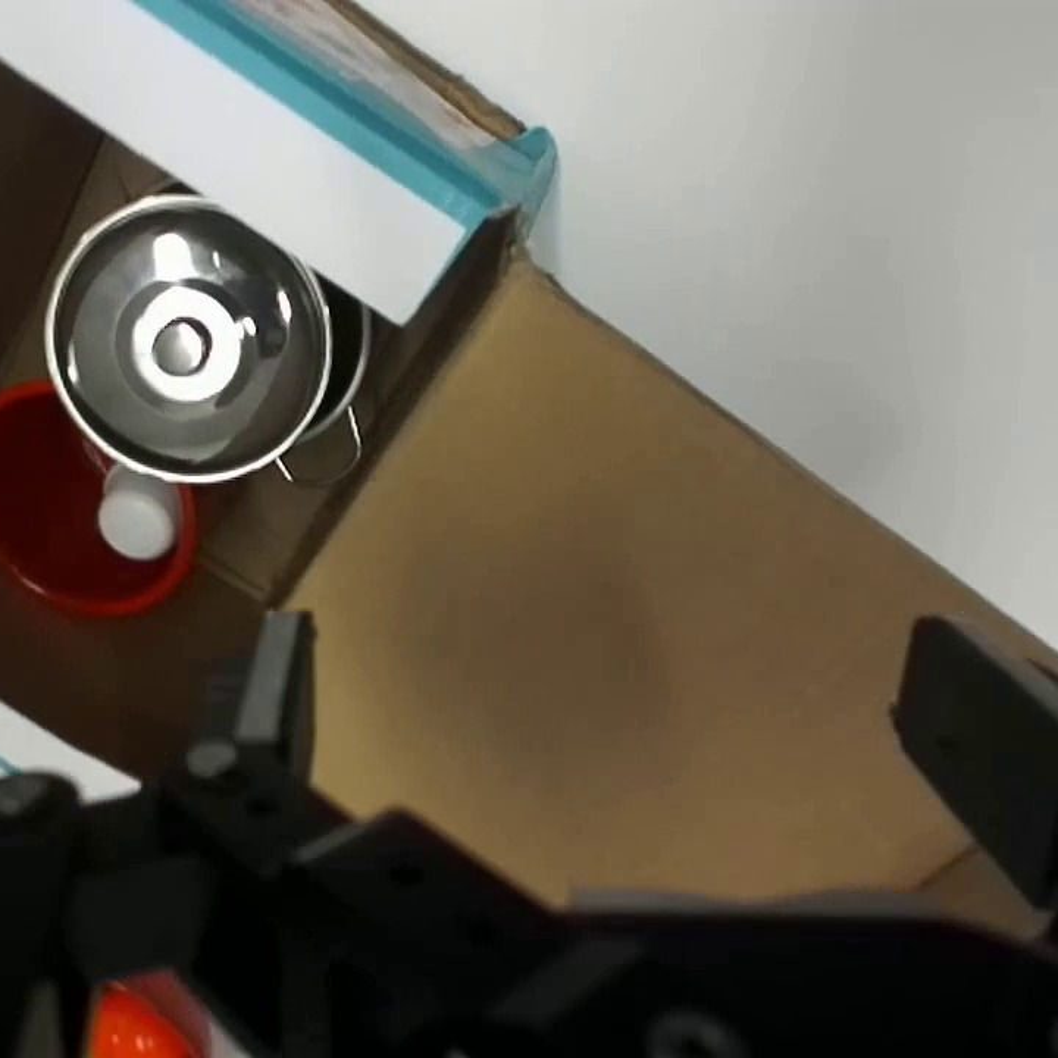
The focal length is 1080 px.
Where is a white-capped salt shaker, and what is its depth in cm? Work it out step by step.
Location: (138, 517)
Edges: (100, 504), (180, 532)
Span in the image = √((180 − 100)² + (532 − 504)²) = 85 px
True span ≈ 3.2 cm
Distance from the camera = focal length × true span ÷ span in the image = 1080 × 3.2 ÷ 85 = 40.7 cm
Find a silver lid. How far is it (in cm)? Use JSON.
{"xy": [180, 344], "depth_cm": 35.9}
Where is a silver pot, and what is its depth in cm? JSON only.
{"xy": [348, 359], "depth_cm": 37.5}
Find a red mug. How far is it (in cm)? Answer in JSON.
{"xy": [11, 487], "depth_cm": 40.7}
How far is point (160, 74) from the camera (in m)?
0.23
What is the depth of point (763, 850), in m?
0.26
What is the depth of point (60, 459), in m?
0.42
